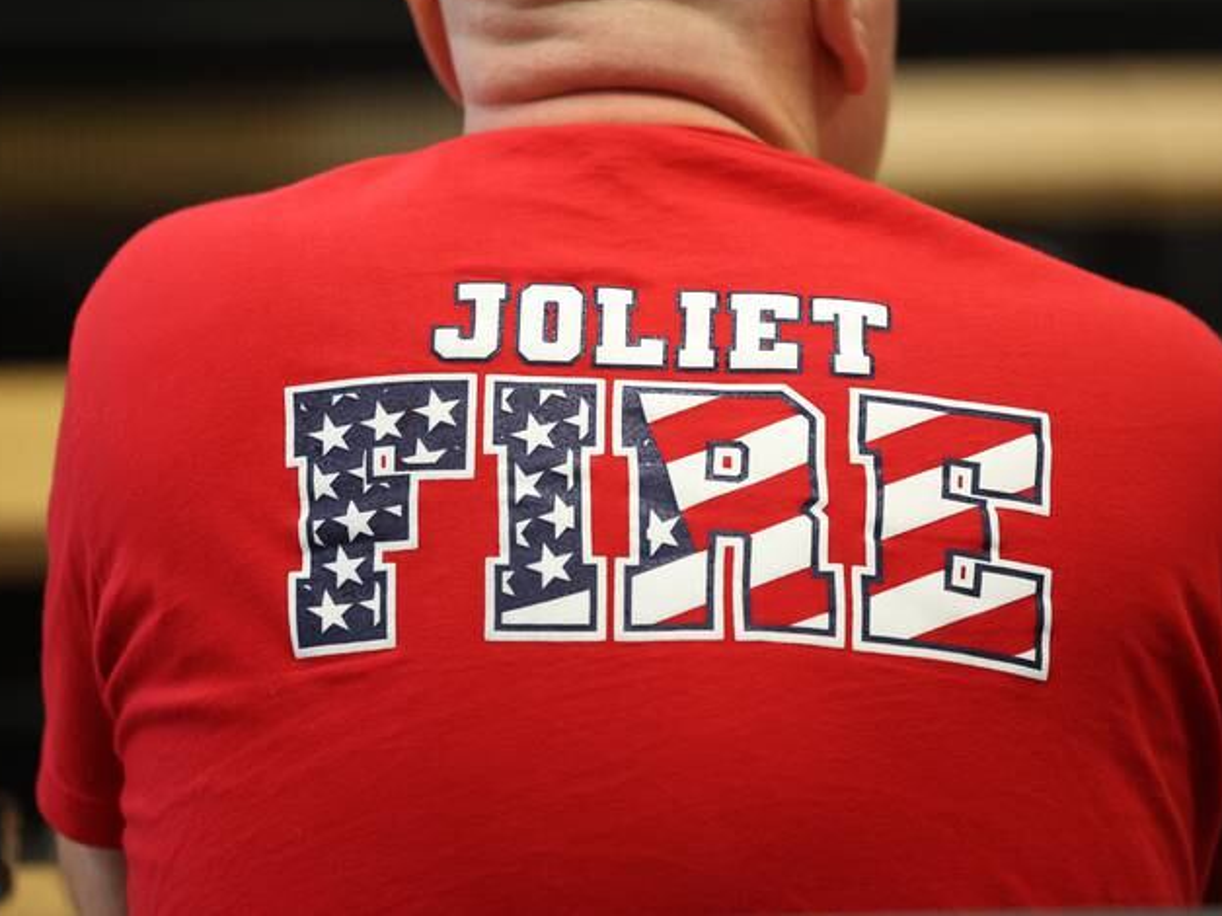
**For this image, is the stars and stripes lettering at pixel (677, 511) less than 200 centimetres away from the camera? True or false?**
true

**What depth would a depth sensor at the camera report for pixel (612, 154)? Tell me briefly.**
Looks like 132 centimetres.

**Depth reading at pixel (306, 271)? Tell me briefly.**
Somewhere near 127 centimetres.

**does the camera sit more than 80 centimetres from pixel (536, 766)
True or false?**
true

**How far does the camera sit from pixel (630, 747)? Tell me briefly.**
About 120 centimetres.

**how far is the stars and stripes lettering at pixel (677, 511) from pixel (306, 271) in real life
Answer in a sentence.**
It comes to 18 centimetres.

